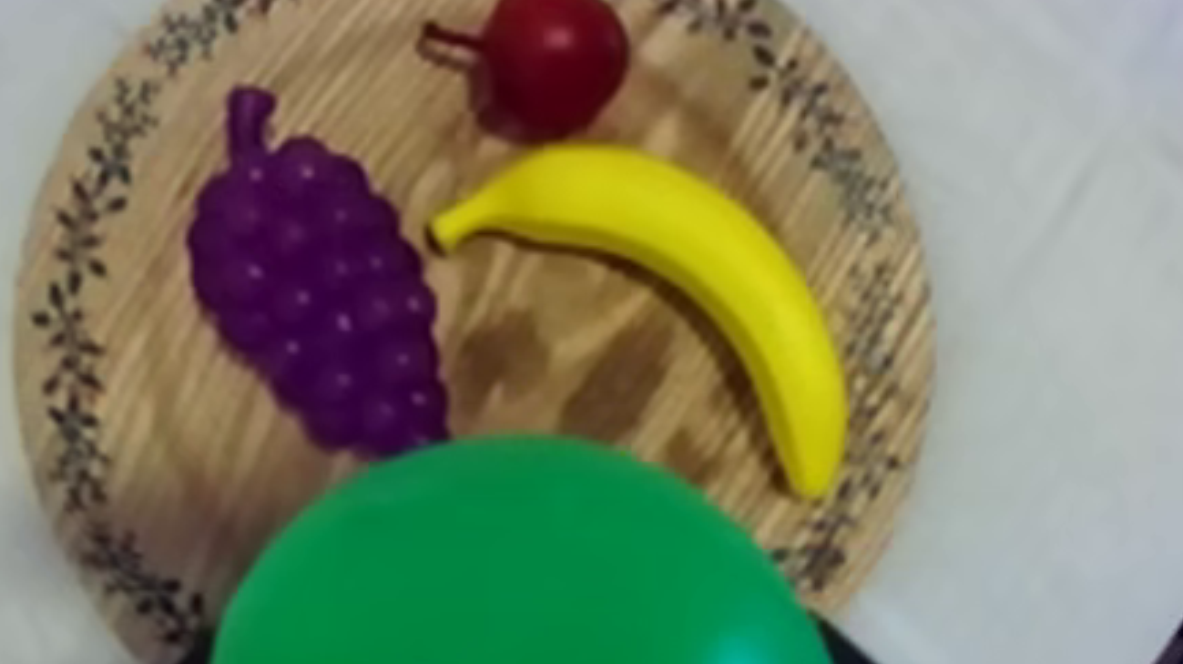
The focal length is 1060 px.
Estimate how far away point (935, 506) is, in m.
0.373
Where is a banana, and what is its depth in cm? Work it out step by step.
Pixel: (586, 195)
Opposite edges: (508, 170), (846, 401)
Size in pixels = sqrt((846 - 508)^2 + (401 - 170)^2) = 409 px
True size: about 13.9 cm
Depth = focal length * true size / size in pixels = 1060 * 13.9 / 409 = 36.0 cm
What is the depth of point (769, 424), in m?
0.374
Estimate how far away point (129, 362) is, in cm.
36.6
